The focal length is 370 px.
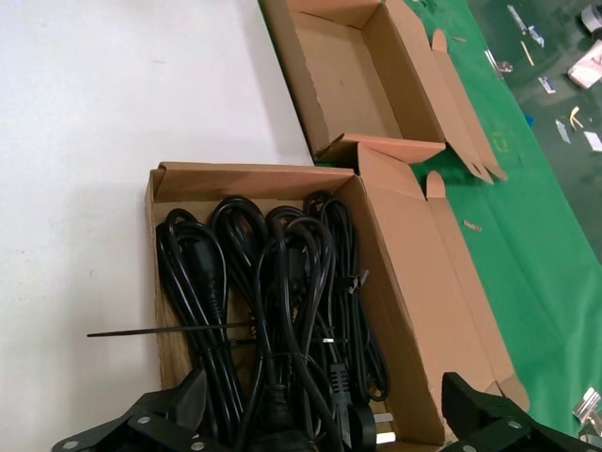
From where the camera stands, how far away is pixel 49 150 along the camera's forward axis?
26.6 centimetres

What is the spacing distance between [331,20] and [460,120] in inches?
10.40

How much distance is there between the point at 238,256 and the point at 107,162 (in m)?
0.126

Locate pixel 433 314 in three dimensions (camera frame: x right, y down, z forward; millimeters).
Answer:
(140, 93, 396)

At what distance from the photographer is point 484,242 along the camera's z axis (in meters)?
0.523

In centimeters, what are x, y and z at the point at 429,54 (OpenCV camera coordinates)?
(22.1, -30.5, 64.0)

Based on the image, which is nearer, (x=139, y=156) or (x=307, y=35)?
(x=139, y=156)

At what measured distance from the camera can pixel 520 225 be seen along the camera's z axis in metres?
0.590

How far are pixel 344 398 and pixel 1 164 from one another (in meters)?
0.295

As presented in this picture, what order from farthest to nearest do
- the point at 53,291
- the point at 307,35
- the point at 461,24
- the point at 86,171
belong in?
1. the point at 461,24
2. the point at 307,35
3. the point at 86,171
4. the point at 53,291

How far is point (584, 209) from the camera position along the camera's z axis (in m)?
2.486

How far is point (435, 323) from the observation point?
392 millimetres

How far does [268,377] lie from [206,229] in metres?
0.116

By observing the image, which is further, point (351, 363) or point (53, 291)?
point (351, 363)

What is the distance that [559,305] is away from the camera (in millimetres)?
554

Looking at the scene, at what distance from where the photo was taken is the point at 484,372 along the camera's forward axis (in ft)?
1.356

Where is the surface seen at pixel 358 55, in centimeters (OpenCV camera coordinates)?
(8.2, -25.5, 54.0)

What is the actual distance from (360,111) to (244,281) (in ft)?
1.015

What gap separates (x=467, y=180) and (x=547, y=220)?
0.211 meters

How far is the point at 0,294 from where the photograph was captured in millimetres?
221

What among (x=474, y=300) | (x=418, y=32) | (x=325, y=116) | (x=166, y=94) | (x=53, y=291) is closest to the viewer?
(x=53, y=291)

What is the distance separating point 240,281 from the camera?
28.6cm

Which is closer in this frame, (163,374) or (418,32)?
(163,374)
